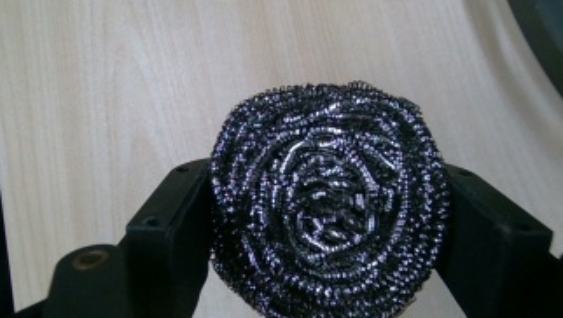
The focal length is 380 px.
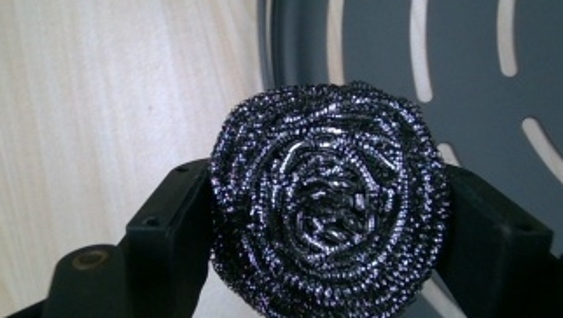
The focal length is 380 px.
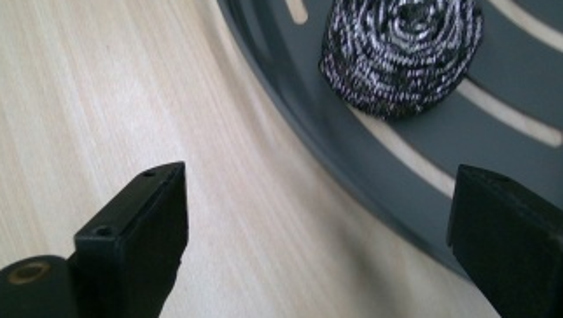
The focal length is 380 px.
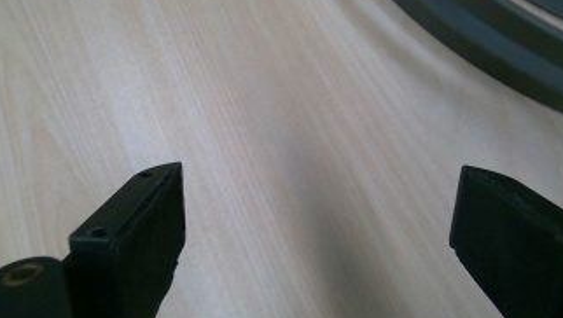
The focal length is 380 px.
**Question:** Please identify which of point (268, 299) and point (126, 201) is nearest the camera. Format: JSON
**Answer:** {"result": "point (126, 201)"}

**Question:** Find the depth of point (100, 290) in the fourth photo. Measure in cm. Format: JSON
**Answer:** {"result_cm": 6.6}

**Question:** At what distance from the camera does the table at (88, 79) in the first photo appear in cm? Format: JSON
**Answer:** {"result_cm": 17.3}

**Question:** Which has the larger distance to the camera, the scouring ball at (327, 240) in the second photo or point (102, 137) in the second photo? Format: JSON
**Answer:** {"result": "point (102, 137) in the second photo"}

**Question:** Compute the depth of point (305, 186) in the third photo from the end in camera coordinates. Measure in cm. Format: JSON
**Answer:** {"result_cm": 6.7}

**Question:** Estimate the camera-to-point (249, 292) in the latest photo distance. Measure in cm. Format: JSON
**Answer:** {"result_cm": 15.6}

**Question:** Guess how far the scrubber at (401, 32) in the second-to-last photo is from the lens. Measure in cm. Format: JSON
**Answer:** {"result_cm": 13.5}

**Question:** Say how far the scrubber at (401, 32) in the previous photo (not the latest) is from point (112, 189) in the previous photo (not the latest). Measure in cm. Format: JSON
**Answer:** {"result_cm": 14.7}

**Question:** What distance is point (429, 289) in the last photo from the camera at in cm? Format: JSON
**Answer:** {"result_cm": 14.6}

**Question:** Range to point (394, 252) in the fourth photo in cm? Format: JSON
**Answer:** {"result_cm": 15.0}

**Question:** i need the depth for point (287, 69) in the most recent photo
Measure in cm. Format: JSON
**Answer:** {"result_cm": 16.5}

